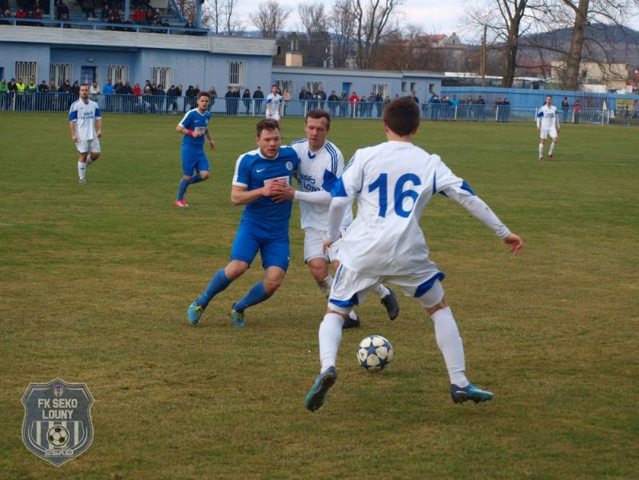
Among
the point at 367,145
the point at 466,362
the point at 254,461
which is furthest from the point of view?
the point at 367,145

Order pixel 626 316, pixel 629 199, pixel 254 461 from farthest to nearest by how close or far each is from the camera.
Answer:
pixel 629 199
pixel 626 316
pixel 254 461

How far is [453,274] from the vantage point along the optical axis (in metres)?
10.2

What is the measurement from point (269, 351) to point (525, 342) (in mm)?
2056

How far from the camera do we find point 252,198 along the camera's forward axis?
23.8 ft

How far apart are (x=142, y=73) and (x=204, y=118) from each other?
39123mm

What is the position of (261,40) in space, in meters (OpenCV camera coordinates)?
(-3.60, -12.40, 57.09)

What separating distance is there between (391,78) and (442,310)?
62.9 metres

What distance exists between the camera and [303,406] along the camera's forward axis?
5652 mm

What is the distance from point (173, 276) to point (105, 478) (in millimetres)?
5412

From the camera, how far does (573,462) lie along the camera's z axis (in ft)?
15.7

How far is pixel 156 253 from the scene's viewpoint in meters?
11.1

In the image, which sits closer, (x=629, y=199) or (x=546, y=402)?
(x=546, y=402)

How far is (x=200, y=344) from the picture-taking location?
7.10 m

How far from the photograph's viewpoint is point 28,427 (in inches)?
191

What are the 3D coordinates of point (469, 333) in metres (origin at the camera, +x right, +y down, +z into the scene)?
(1.24, 0.77, 7.58)

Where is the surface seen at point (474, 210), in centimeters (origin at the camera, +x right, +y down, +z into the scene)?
(91, -18, 542)

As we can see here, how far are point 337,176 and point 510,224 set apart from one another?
23.1 ft

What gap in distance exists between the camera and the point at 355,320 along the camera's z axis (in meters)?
7.83

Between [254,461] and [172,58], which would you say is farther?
[172,58]

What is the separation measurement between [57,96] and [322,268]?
38933mm

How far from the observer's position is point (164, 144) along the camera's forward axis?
2897 centimetres

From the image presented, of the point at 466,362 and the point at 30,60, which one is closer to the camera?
the point at 466,362
